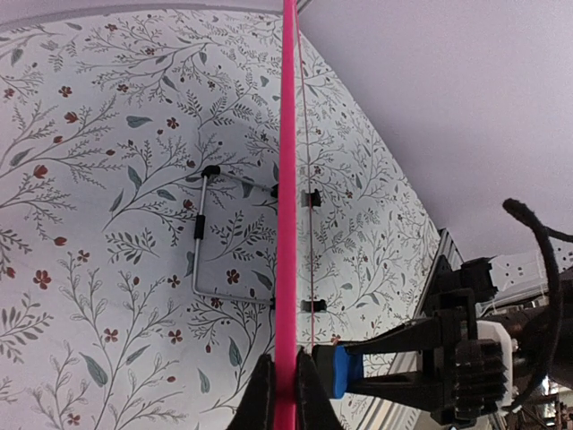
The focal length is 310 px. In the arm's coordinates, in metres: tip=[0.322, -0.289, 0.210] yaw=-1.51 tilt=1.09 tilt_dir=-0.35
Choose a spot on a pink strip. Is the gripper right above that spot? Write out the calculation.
Pink strip: at (285, 349)
Where the gripper would land: (146, 354)
Error right in the picture ≈ -0.011 m (measured in the arm's xy plane; from this camera angle, the point appears right of the landing spot)
Error up in the picture ≈ 0.005 m
Picture right, in the arm's axes = (cos(yaw), sin(yaw)) = (cos(-1.51), sin(-1.51)) = (0.061, -0.998)
Picture up, in the arm's axes = (-sin(yaw), cos(yaw)) = (0.998, 0.061)
Move = error right × picture right + error up × picture up = -0.011 × (0.061, -0.998) + 0.005 × (0.998, 0.061) = (0.004, 0.011) m
Goal = tip + move = (0.322, -0.289) + (0.004, 0.011) = (0.326, -0.278) m
Length of the move = √(0.004² + 0.011²) = 0.012 m
Lined up (within 0.02 m)? 0.012 < 0.02, so yes
